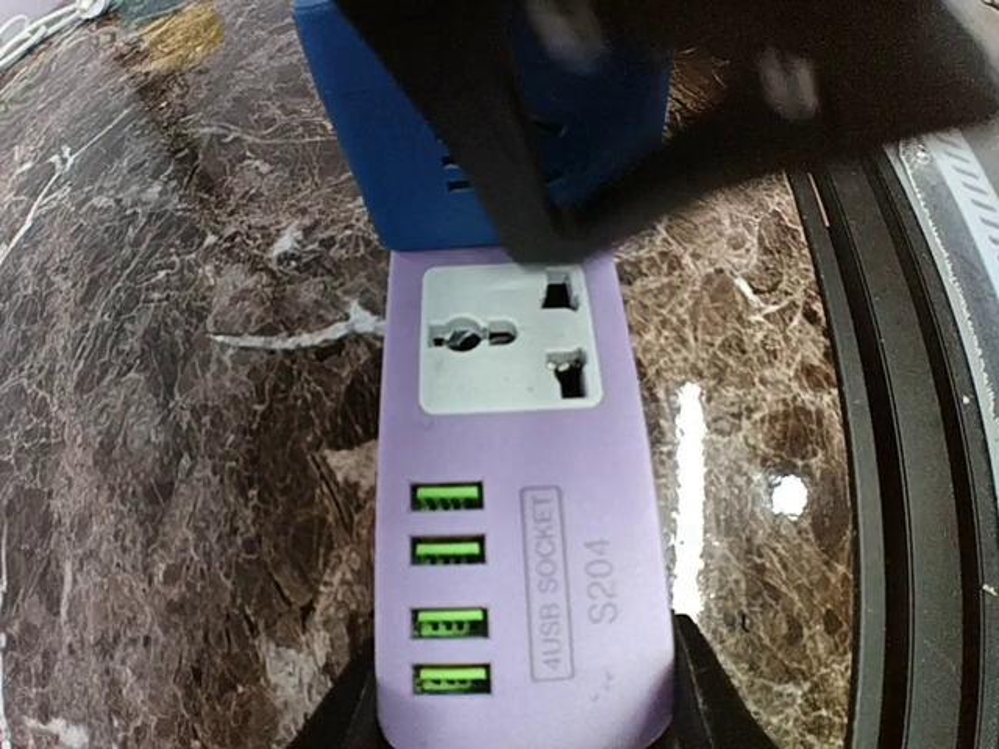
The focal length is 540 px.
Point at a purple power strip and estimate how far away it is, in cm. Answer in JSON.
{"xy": [570, 578], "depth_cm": 8.2}
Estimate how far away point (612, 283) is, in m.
0.107
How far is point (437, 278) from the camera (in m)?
0.110
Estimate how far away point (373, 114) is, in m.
0.081
